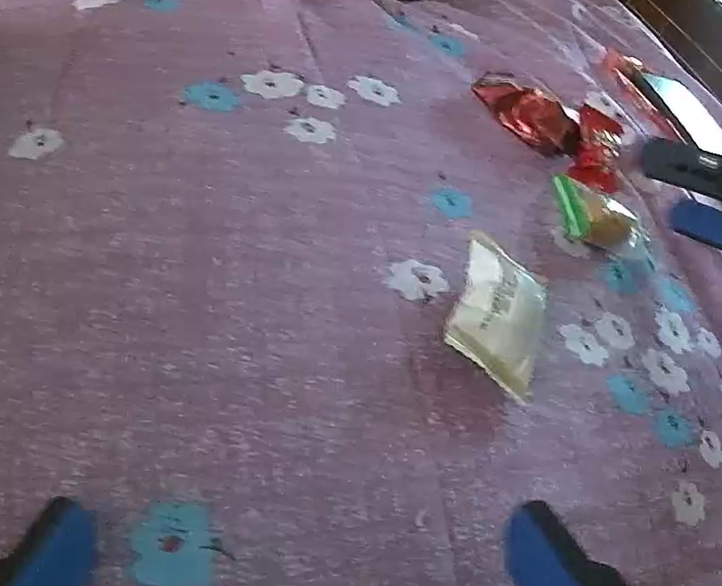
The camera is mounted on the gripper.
Along the optical axis, what's the offset from the point at (340, 488) to the pale cream packet at (495, 310)? Roughly is fine.

roughly 38 millimetres

Tell me the distance between the pale cream packet at (495, 310) and the point at (516, 245). Roughly is fine.

roughly 55 millimetres

Is the point at (516, 245) farther from the camera than the point at (477, 256)? Reply YES or NO.

YES

Camera-to-point at (198, 465) range? Roughly is fine.

roughly 122 millimetres

depth of the point at (681, 581)
Roughly is fine.

roughly 145 millimetres

What's the length of the vector from the point at (681, 581) to the point at (340, 488)? Roughly is fine.

roughly 124 millimetres

Report the depth value at the point at (419, 58). Roughly is fine.

roughly 289 millimetres

How distant is the point at (419, 58) from the point at (198, 465)? Roughly is fine.

roughly 249 millimetres

